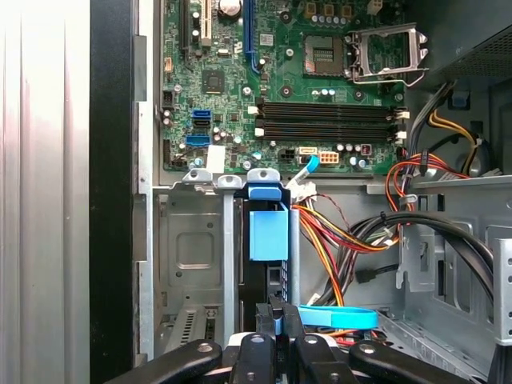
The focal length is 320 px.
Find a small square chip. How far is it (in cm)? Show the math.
Location: (214, 84)
Edges: (213, 70), (213, 94)
Apparent size = 94 − 70 = 24 px
True size ≈ 2.3 cm
Depth = focal length × true size ÷ apparent size = 320 × 2.3 ÷ 24 = 30.7 cm
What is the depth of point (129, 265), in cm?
14.3
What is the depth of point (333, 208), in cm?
32.9
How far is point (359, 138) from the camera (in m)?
0.314
